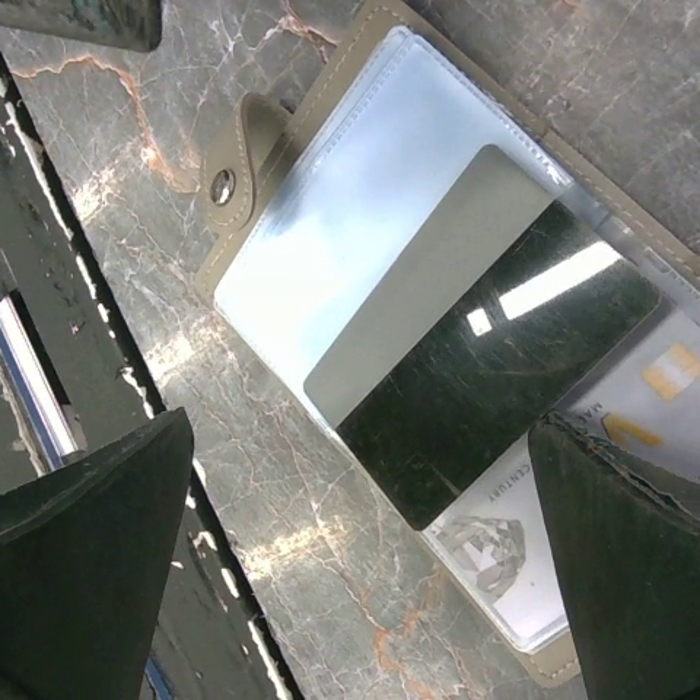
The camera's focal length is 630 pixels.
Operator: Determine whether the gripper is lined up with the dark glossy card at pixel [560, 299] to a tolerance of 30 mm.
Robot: no
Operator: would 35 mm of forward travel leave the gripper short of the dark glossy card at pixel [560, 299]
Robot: no
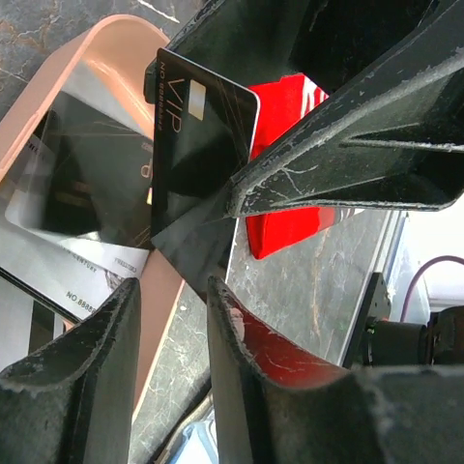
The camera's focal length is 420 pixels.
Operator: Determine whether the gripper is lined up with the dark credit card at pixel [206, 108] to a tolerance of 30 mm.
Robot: no
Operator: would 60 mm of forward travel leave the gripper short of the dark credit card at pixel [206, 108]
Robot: no
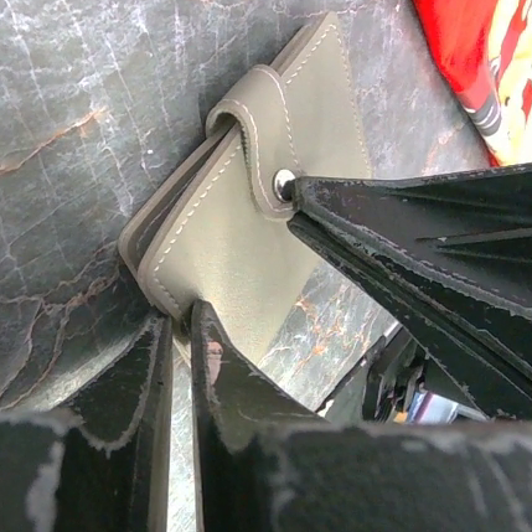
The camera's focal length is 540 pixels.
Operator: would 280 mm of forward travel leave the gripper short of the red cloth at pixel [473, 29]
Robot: no
